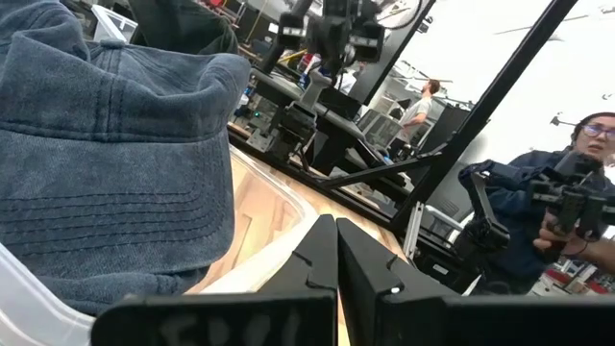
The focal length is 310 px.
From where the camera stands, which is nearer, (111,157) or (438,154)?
(111,157)

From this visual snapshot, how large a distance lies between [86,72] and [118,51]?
60 mm

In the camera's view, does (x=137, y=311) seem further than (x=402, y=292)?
No

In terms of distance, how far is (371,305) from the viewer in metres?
0.066

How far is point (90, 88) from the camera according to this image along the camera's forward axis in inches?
7.31

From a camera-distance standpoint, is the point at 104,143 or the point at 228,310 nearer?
the point at 228,310

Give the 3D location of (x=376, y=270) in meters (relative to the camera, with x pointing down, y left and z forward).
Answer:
(0.021, -0.014, 0.068)

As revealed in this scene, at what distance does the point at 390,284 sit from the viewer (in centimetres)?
6.2

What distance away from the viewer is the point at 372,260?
72mm

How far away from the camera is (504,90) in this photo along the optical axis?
678 millimetres

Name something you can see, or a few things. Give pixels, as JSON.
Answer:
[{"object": "clear bin", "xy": [252, 269]}, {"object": "counter", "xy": [257, 208]}, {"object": "blue denim cap", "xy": [96, 164]}, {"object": "person", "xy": [532, 210]}]

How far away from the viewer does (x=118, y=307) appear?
0.036 metres

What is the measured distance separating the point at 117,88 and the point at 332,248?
181 mm

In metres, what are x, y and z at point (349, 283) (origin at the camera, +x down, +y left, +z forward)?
(0.028, -0.010, 0.082)

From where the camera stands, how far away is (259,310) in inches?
1.41

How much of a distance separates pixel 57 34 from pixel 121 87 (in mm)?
55

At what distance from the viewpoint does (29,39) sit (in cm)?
17.4
